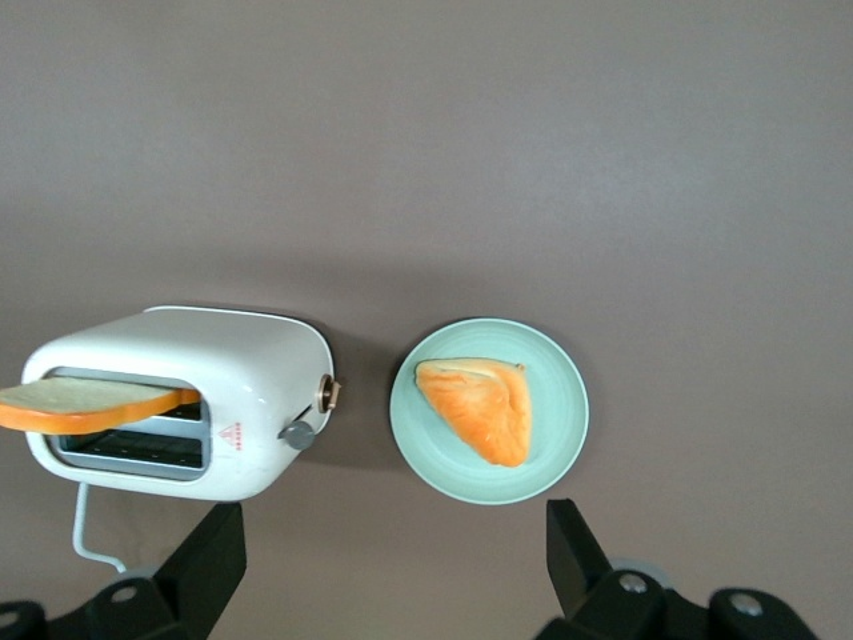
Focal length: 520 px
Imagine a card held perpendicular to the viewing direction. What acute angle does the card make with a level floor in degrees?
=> ~13 deg.
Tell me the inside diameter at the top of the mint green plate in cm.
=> ~19.0 centimeters.
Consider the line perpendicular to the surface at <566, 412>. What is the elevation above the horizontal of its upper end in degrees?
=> ~81 deg.
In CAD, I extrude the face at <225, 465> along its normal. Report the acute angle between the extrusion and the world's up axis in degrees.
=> ~2 deg.
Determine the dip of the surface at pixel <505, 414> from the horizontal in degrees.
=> ~37 deg.
